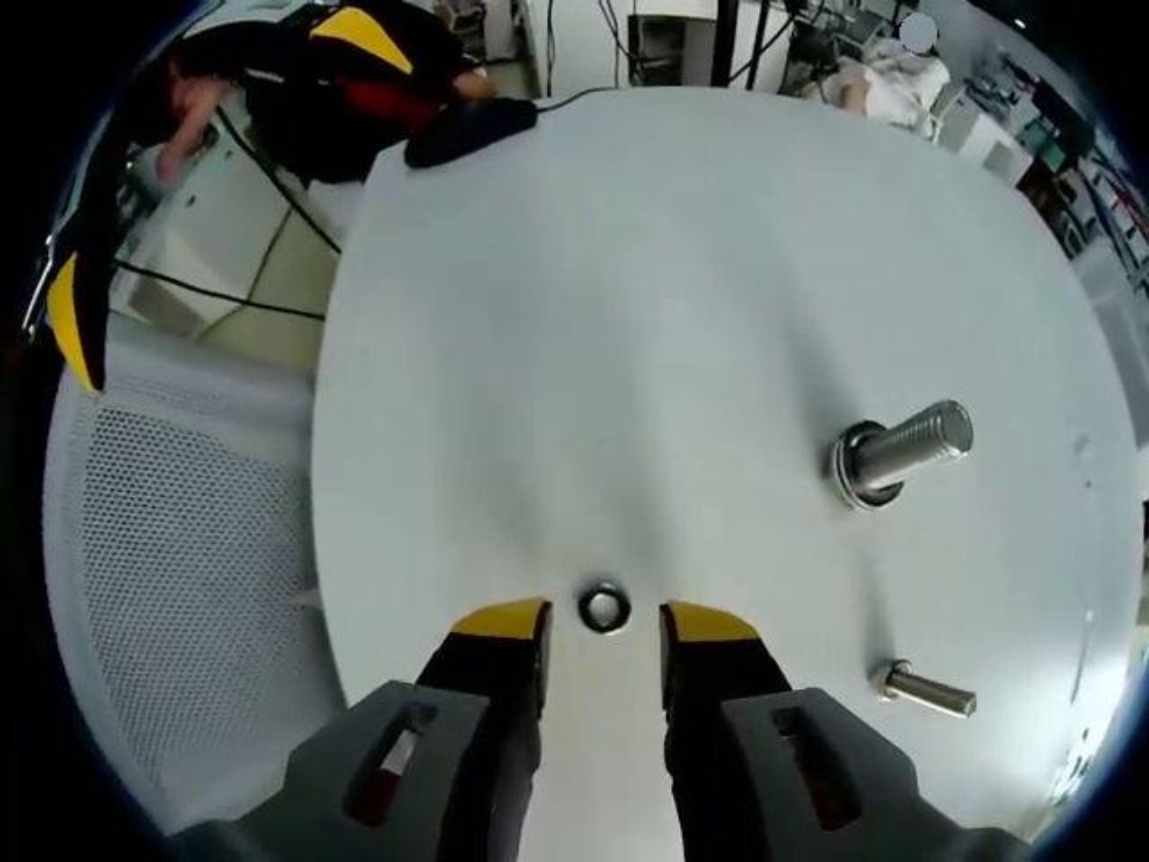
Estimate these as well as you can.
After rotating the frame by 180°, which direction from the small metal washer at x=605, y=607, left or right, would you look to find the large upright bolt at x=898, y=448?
left
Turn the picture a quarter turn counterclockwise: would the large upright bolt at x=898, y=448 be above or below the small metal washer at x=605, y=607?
above
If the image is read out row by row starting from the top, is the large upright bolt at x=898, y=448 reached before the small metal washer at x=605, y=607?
yes
